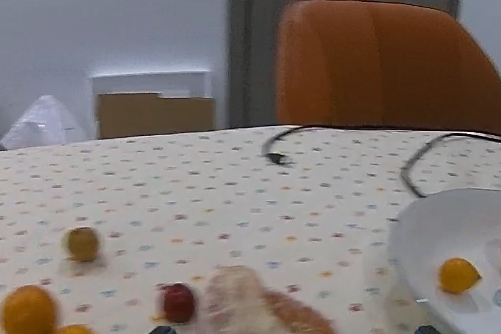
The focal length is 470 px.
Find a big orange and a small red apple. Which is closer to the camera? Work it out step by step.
Big orange: pixel (30, 312), depth ≈ 23.4 cm
Small red apple: pixel (179, 298), depth ≈ 27.3 cm
Compare the depths: 23.4 < 27.3
Closer: big orange
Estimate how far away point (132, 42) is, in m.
1.55
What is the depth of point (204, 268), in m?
0.33
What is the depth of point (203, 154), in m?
0.49
